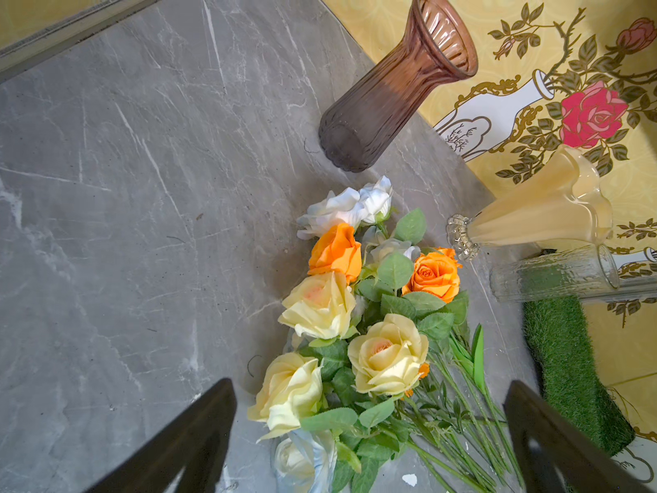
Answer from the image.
Pulling a blind down over this picture from the top, which disappears first: the orange fabric rose at pixel (337, 249) or the soft cream bloom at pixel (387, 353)?
=> The orange fabric rose
If a loop walks image rows from top to bottom, which of the orange fabric rose at pixel (337, 249) or the soft cream bloom does it hit first?
=> The orange fabric rose
